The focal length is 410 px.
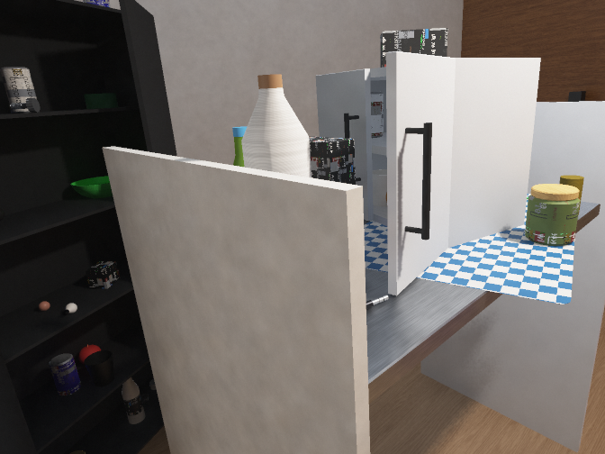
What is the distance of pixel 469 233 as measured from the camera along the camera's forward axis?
761 mm

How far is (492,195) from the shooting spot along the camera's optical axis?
0.764 m

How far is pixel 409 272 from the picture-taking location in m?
0.606

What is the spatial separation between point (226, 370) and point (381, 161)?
752 mm

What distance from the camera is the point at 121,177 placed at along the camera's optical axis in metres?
0.755

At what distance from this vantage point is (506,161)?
0.759 m

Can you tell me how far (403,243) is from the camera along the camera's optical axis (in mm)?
576

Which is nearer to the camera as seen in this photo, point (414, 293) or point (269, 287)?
point (269, 287)

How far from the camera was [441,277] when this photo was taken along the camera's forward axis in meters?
0.629

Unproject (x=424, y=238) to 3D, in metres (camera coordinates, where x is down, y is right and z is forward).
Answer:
(0.016, 0.169, 0.553)

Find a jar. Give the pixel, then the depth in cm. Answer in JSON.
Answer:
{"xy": [552, 214], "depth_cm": 69.3}

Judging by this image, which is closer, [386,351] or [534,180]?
[386,351]

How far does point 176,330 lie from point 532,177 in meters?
1.095

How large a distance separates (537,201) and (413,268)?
29.2cm

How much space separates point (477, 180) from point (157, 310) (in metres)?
0.650

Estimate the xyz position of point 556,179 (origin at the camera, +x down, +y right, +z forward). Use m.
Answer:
(-0.141, 0.757, 1.157)

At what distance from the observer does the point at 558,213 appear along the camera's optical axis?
2.258 feet

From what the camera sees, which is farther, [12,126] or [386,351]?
[12,126]
